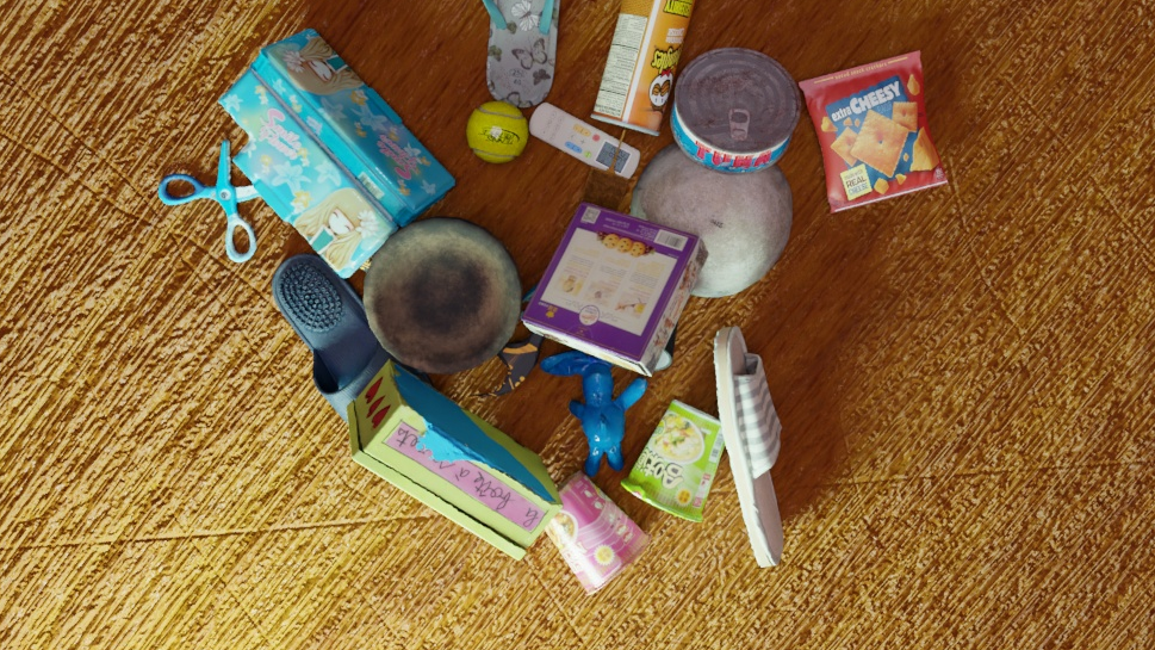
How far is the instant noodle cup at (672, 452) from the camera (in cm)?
119.3
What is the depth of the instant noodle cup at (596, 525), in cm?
120.5
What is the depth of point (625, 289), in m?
1.092
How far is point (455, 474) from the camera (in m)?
1.103
